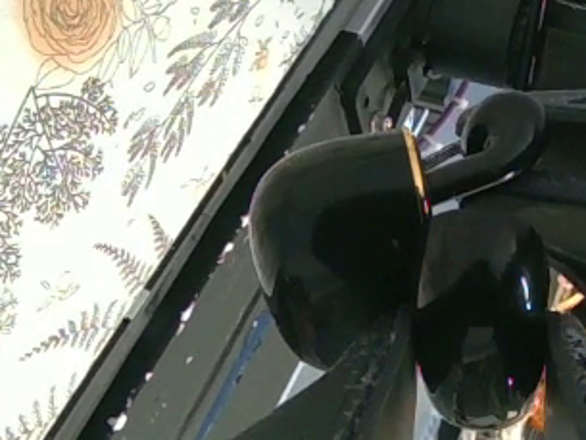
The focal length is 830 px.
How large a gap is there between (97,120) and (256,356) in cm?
18.0

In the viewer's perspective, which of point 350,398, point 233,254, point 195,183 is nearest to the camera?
point 350,398

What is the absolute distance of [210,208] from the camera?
14.22 inches

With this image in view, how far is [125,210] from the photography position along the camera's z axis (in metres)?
0.314

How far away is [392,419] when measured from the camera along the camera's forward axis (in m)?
0.104

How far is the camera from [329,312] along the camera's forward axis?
143 millimetres

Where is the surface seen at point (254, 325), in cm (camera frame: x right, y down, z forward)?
(-1.6, 5.2, 42.1)

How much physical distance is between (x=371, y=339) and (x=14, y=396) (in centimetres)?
19.6

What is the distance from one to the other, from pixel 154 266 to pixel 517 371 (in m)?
0.231

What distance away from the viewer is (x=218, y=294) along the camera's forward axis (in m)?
0.384

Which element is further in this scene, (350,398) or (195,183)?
(195,183)

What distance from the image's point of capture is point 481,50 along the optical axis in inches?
18.35

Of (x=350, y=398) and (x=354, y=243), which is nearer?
(x=350, y=398)

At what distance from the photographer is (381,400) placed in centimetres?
9.9

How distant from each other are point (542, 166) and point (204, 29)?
0.637ft

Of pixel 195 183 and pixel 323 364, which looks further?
pixel 195 183

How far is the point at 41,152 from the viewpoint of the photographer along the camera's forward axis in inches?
10.70

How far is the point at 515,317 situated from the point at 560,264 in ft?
0.144

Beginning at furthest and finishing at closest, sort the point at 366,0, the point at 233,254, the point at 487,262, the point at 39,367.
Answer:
the point at 366,0
the point at 233,254
the point at 39,367
the point at 487,262

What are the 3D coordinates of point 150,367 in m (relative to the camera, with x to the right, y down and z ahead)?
(-0.054, 0.060, 0.354)

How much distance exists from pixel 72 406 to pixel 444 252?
0.744 feet

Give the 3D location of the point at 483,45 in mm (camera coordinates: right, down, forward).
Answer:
(109, -101, 464)

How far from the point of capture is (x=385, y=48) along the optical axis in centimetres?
45.0
